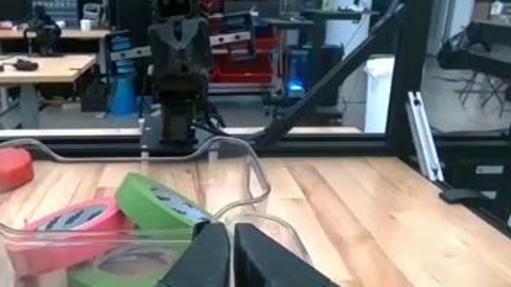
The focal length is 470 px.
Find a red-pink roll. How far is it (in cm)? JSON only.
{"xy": [38, 257], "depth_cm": 39.6}
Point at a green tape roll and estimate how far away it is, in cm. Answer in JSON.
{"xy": [155, 206], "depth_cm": 40.4}
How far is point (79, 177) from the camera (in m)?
0.694
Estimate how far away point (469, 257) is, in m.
0.472
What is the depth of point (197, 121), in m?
0.803
